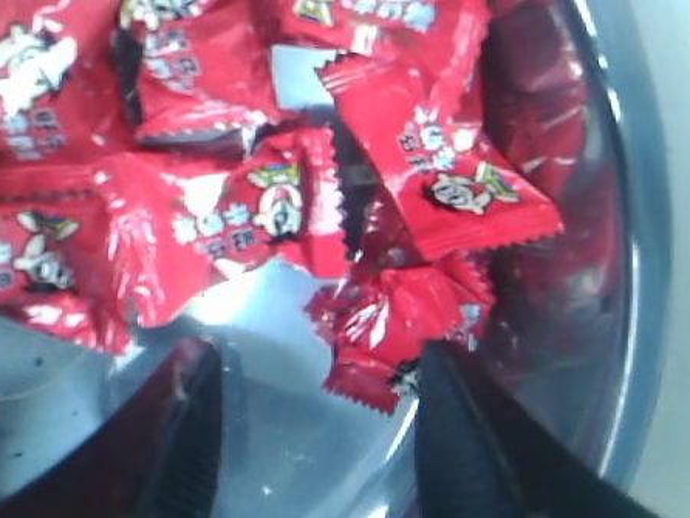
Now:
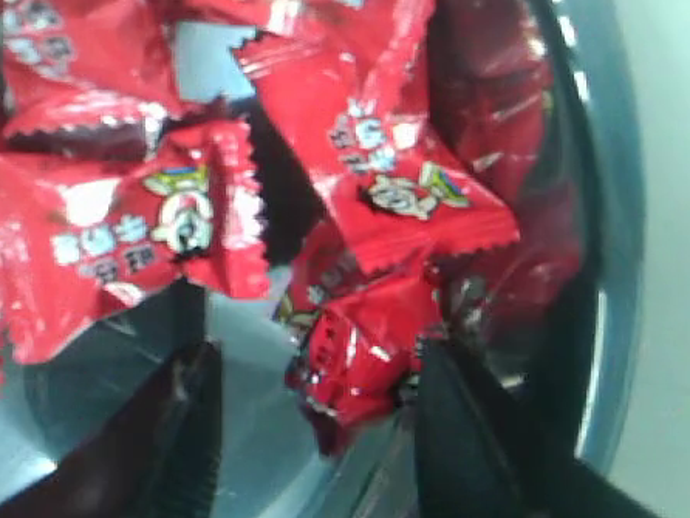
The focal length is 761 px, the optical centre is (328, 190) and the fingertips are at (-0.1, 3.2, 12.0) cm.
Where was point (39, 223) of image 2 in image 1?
[162, 209]
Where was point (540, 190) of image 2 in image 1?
[581, 190]
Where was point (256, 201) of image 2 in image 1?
[336, 195]
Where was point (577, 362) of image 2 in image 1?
[615, 345]
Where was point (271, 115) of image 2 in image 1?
[349, 123]
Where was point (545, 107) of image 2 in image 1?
[584, 119]
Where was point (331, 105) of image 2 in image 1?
[401, 114]
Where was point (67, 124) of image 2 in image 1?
[187, 128]
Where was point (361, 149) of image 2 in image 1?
[425, 151]
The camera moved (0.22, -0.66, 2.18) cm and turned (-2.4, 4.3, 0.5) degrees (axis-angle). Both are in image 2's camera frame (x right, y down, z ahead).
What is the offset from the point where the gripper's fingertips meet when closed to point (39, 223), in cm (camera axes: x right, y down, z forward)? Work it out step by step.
Match in image 1: (162, 209)
Lens distortion: small
Corrected for the turn = (162, 209) rotated by (2.4, -4.3, -0.5) degrees = (101, 179)
Disparity in x = 101 - 39 = 62 px
Pixels from centre = 101 - 328 = -227 px
Depth = (focal length · move right - pixels from centre · move ahead) / disparity = (761 · 0.22 - (-227) · 2.18) / 62 = (167.42 - (-494.86)) / 62 = 662.28 / 62 = 10.7 cm
Right of the camera = (x - centre x) · depth / focal length = (39 - 328) · 10.7 / 761 = -4.1 cm
Down from the camera = (y - centre y) · depth / focal length = (223 - 190) · 10.7 / 761 = 0.5 cm
Offset = (right, down, depth) - fingertips = (-4.1, 0.5, 10.7) - (-0.1, 3.2, 12.0) = (-4.0, -2.7, -1.3) cm
Between the fingers? no
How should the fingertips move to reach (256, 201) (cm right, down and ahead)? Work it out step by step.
Match in image 1: (336, 195)
Lens distortion: small
Corrected for the turn = (336, 195) rotated by (2.4, -4.3, -0.5) degrees = (279, 163)
Disparity in y = 163 - 201 = -38 px
Pixels from centre = 163 - 190 = -27 px
Depth = (focal length · move down - pixels from centre · move ahead) / disparity = (761 · (-0.66) - (-27) · 2.18) / (-38) = (-502.26 - (-58.86)) / (-38) = -443.4 / (-38) = 11.7 cm
Right of the camera = (x - centre x) · depth / focal length = (256 - 328) · 11.7 / 761 = -1.1 cm
Down from the camera = (y - centre y) · depth / focal length = (201 - 190) · 11.7 / 761 = 0.2 cm
Offset = (right, down, depth) - fingertips = (-1.1, 0.2, 11.7) - (-0.1, 3.2, 12.0) = (-1.0, -3.0, -0.3) cm
Between the fingers? no
